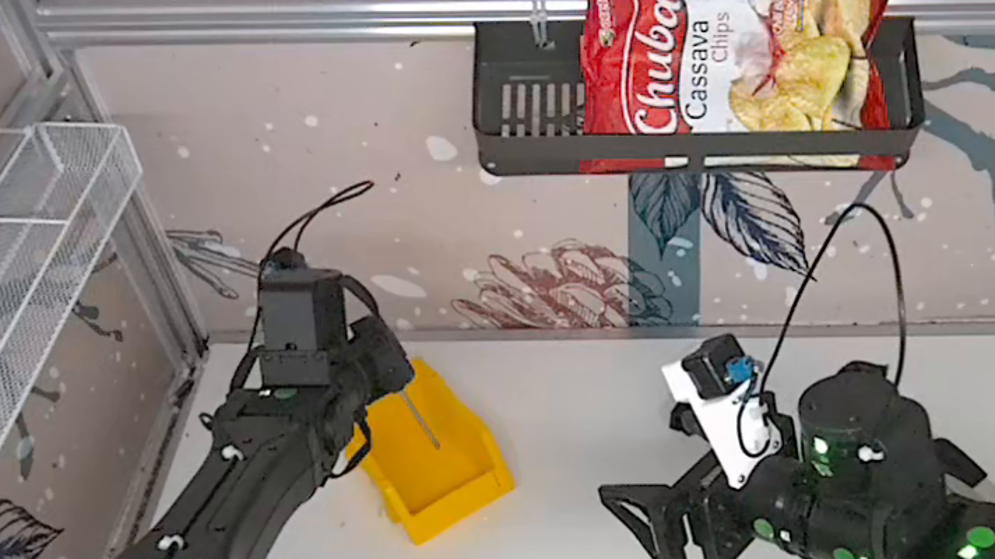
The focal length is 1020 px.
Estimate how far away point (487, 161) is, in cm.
93.8
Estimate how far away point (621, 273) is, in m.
1.22
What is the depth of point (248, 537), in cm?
69.3
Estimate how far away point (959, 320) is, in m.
1.28
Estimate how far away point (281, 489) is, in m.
0.64
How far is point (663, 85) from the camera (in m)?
0.90
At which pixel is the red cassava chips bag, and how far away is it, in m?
(723, 49), 0.887 m
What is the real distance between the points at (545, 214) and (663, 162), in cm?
26.4
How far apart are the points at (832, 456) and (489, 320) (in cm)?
76.6
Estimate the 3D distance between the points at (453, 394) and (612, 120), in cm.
34.8
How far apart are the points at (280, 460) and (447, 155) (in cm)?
55.0
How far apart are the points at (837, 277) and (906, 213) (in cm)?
10.9
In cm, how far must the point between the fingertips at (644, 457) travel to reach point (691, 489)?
9.7
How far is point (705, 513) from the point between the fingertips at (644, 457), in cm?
11.1
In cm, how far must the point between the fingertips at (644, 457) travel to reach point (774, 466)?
11.8
